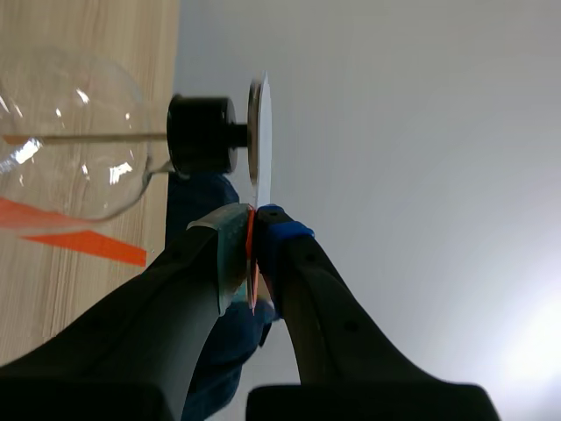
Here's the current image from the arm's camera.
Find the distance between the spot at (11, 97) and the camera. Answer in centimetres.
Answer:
20 cm
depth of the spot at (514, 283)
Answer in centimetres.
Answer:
110 cm
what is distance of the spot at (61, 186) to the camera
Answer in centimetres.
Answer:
25 cm
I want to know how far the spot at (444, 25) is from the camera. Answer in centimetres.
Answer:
74 cm
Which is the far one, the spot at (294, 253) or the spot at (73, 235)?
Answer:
The spot at (73, 235)
